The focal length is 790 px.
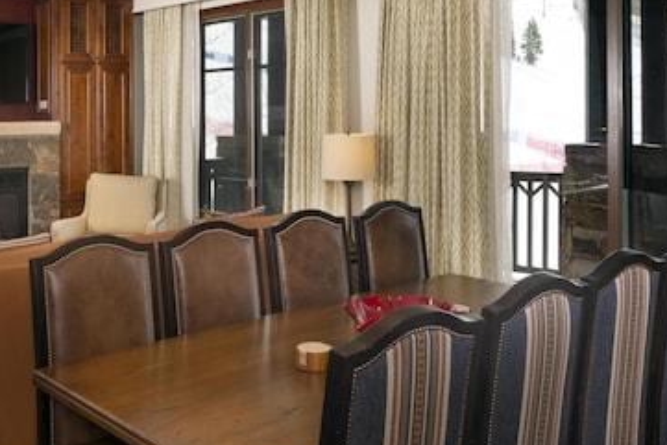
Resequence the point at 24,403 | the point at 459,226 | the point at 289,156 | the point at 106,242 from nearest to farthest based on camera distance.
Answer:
the point at 106,242
the point at 24,403
the point at 459,226
the point at 289,156

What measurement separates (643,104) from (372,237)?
1673 mm

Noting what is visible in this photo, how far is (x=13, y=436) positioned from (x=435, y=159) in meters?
2.80

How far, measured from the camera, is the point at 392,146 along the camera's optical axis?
5.02 meters

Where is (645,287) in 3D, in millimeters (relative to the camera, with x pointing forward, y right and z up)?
(2321, 870, -178)

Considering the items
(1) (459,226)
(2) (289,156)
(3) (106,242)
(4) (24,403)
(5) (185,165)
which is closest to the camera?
(3) (106,242)

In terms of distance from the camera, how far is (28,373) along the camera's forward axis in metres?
3.08

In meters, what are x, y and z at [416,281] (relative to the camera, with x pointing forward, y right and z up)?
(3.63, 0.37, -0.26)

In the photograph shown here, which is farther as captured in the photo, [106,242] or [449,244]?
[449,244]

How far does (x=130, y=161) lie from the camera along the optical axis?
7427mm

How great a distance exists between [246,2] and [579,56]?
276 cm

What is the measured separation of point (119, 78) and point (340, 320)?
5.15 meters

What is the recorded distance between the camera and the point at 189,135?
6.81 metres

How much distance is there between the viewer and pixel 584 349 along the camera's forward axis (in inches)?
83.4

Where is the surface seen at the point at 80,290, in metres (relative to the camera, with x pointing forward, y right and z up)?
(2.40, -0.78, -0.21)

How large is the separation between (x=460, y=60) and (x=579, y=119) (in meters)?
0.76

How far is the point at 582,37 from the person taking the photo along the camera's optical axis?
15.0 feet

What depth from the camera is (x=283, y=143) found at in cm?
616

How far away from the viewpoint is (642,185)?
13.7 ft

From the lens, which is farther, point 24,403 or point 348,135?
point 348,135

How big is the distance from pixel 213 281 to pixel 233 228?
0.23m

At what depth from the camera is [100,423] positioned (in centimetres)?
197

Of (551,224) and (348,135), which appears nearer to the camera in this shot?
(348,135)
